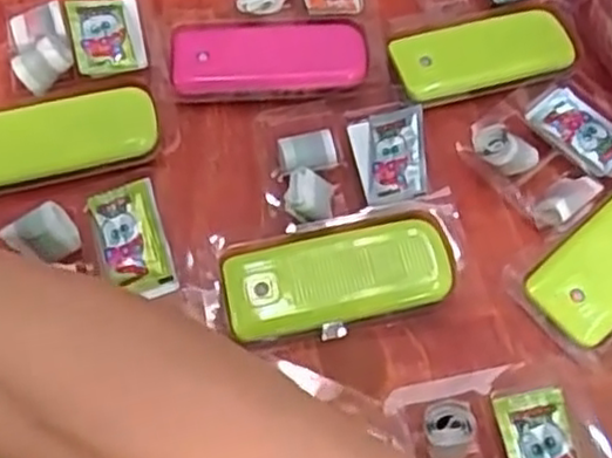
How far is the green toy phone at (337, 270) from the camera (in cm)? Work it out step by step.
Edge pixels: (223, 300), (453, 252)
True size parallel to the image plane ≈ 11.2 cm
Size in pixels = √((453 − 223)² + (300 − 252)²) = 235 px
Focal length ≈ 800 px
Distance = focal length × true size / size in pixels = 800 × 11.2 / 235 = 38.1 cm
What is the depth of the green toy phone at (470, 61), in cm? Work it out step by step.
Edge pixels: (398, 76), (568, 34)
True size parallel to the image plane ≈ 9.7 cm
Size in pixels = √((568 − 398)² + (76 − 34)²) = 175 px
Distance = focal length × true size / size in pixels = 800 × 9.7 / 175 = 44.3 cm
